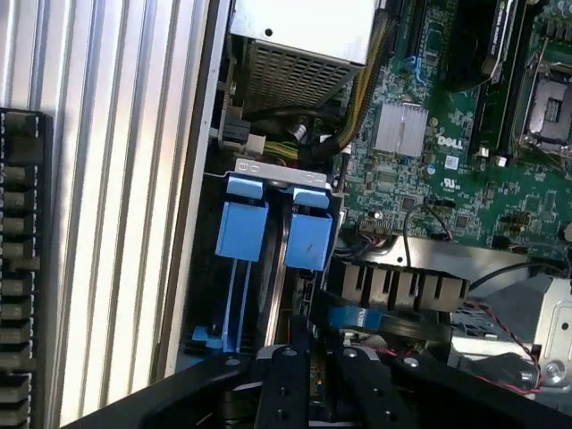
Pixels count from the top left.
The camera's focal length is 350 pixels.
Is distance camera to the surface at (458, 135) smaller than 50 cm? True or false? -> True.
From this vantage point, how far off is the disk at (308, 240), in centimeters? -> About 17.3 cm.
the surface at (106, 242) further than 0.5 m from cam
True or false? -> False.
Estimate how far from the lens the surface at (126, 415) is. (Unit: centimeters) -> About 7.6 cm.
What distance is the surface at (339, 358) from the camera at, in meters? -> About 0.104 m.
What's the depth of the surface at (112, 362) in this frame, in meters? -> About 0.328 m.
